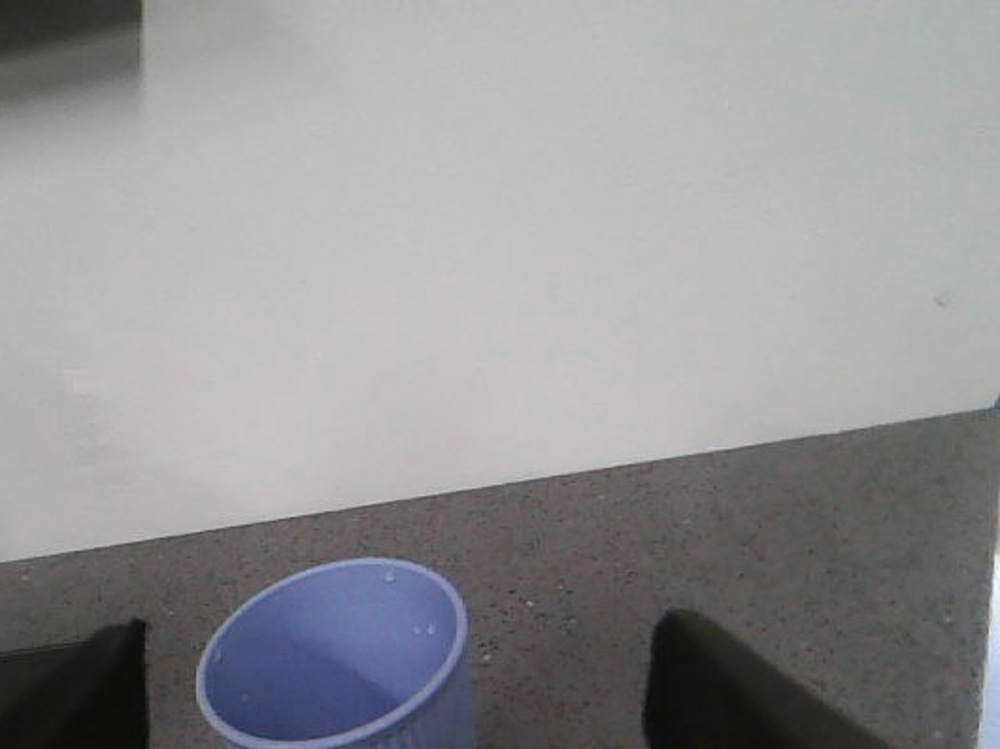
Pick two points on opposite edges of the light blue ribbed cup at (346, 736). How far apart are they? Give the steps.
Physical size: about 7.3 cm
Edge pixels: (229, 745), (474, 727)
Size in the image = sqrt((474 - 229)^2 + (745 - 727)^2) = 246 px
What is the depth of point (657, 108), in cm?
44.6
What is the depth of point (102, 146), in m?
0.47
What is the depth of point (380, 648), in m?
0.33
